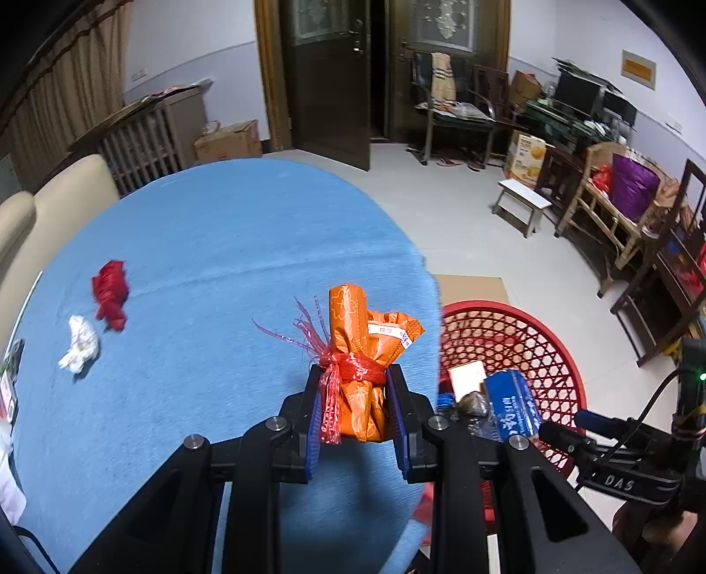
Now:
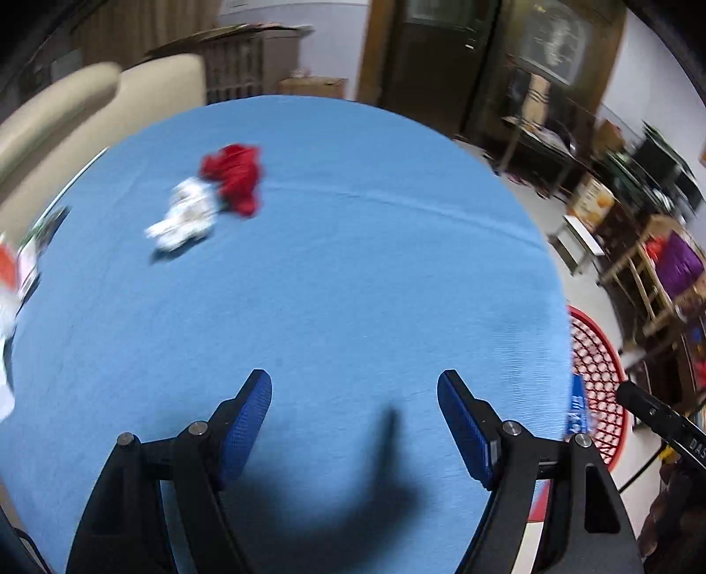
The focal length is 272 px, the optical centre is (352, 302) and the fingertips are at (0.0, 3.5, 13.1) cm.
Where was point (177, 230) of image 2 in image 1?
[76, 358]
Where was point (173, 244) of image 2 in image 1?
[78, 368]
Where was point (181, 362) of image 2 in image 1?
[97, 458]
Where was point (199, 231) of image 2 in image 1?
[88, 356]
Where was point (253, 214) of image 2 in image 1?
[124, 327]
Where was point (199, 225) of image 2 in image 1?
[87, 351]
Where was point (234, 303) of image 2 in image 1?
[117, 404]
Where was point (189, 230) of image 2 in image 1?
[82, 357]
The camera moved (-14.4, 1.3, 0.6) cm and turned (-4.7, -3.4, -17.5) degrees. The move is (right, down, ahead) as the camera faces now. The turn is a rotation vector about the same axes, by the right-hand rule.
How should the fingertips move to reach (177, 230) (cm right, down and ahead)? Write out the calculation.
Match in image 1: (76, 358)
Lens distortion: too large to triangulate
Depth ≈ 18.5 cm
Right of the camera ≈ -14.5 cm
Down from the camera ≈ -6.0 cm
From the fingertips = (right, down, depth) − fingertips = (-14.5, -6.0, 18.5) − (0.0, 3.5, 13.1) = (-14.5, -9.5, 5.4) cm
If I closed now, would that point be between the fingertips? no
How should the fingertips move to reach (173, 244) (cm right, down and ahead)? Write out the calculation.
Match in image 1: (78, 368)
Lens distortion: too large to triangulate
Depth ≈ 18.5 cm
Right of the camera ≈ -14.8 cm
Down from the camera ≈ -4.8 cm
From the fingertips = (right, down, depth) − fingertips = (-14.8, -4.8, 18.5) − (0.0, 3.5, 13.1) = (-14.8, -8.3, 5.4) cm
If I closed now, would that point be between the fingertips? no
